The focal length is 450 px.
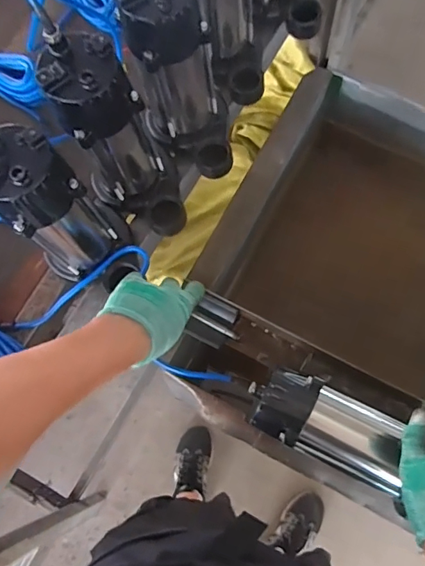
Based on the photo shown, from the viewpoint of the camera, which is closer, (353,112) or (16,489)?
(353,112)

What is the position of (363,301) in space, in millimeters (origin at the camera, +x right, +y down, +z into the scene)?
(287, 36, 845)

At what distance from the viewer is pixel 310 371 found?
607 mm

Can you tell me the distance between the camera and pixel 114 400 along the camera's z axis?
141.2cm

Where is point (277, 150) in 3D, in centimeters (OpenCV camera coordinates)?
(10.0, -19.9, 70.7)

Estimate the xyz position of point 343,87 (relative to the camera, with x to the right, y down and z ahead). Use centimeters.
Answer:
(21.5, -31.4, 75.8)

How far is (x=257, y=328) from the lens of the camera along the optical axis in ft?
2.09

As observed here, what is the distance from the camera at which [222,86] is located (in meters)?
0.74

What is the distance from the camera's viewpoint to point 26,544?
816 mm

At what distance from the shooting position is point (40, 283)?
0.69 meters

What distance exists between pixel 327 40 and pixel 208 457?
124.8 centimetres

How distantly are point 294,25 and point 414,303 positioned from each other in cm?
50.6

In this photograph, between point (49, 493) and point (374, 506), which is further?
point (49, 493)

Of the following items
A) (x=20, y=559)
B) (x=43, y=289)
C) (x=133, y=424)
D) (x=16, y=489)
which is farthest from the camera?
(x=133, y=424)

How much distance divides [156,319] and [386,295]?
1.643 feet

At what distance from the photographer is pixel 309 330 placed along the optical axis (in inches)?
33.73

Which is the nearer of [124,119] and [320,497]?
[124,119]

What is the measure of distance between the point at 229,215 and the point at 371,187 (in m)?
0.30

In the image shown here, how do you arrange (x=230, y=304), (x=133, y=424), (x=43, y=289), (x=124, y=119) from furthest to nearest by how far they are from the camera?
(x=133, y=424)
(x=43, y=289)
(x=230, y=304)
(x=124, y=119)

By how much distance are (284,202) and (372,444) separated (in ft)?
1.51

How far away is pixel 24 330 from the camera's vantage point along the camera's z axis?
657mm

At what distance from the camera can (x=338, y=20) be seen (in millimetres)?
1245

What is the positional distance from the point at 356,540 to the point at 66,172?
1.20 m
